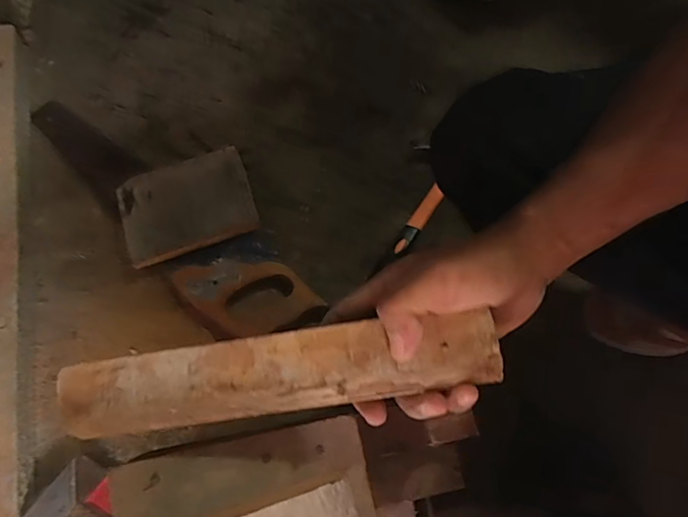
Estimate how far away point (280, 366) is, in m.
0.29
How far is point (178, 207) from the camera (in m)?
0.64
